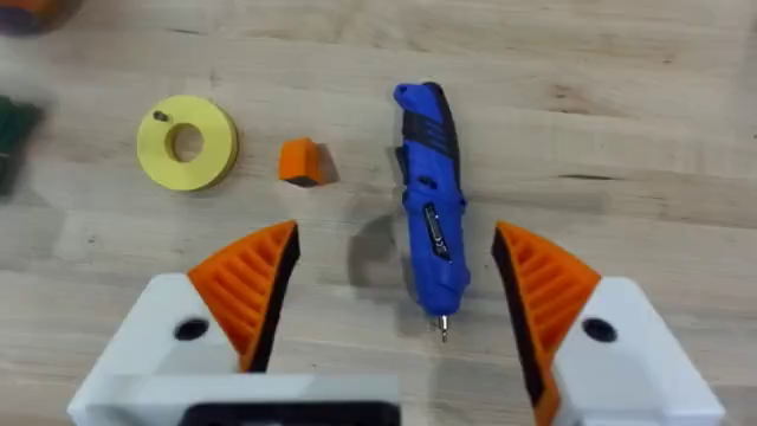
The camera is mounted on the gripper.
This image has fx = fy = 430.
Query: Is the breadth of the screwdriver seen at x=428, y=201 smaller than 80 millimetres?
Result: Yes.
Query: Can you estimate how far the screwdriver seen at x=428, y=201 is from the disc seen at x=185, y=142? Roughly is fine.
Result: 241 millimetres.
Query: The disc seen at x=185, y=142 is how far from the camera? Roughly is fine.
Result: 416 millimetres.
